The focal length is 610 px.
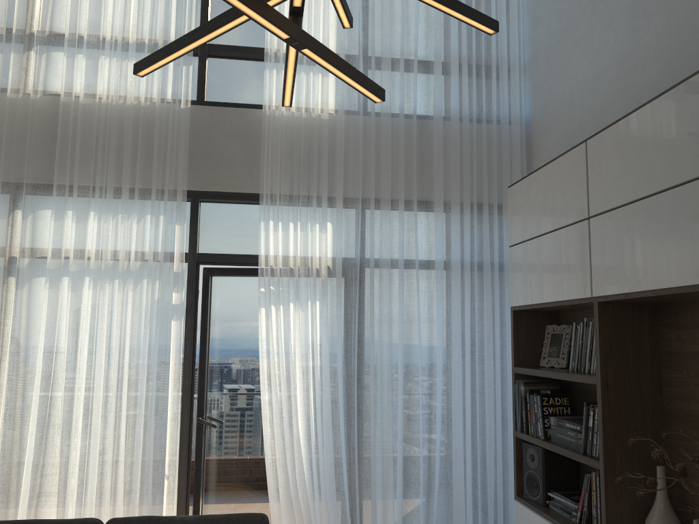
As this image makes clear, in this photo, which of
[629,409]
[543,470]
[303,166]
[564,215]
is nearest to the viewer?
[629,409]

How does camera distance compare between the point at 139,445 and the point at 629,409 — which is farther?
the point at 139,445

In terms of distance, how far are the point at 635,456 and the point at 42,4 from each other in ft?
14.7

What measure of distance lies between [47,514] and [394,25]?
4.02 metres

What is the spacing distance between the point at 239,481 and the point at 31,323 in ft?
5.75

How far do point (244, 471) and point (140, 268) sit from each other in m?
1.59

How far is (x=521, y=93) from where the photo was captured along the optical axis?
446 centimetres

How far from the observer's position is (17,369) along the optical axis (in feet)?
12.2

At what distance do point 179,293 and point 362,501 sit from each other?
1843 mm

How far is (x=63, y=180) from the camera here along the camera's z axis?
3920mm

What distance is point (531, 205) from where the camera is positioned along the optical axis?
3.61 m

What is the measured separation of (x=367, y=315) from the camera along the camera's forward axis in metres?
4.10

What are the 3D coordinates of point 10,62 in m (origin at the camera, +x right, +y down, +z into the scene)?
(-2.23, -1.31, 3.98)

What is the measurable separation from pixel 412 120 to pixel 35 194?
2.60 m

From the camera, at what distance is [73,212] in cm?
388

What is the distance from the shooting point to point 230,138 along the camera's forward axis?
427cm

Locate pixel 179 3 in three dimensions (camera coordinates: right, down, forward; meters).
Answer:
(-1.16, -1.78, 4.15)

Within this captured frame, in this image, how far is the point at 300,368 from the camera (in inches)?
154

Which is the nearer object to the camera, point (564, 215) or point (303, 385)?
point (564, 215)

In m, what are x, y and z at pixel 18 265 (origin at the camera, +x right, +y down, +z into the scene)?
(-2.09, 0.02, 3.81)

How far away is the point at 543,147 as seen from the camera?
4.24 meters

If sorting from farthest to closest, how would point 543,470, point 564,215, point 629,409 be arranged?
point 543,470 > point 564,215 > point 629,409

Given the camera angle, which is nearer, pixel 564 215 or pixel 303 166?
pixel 564 215
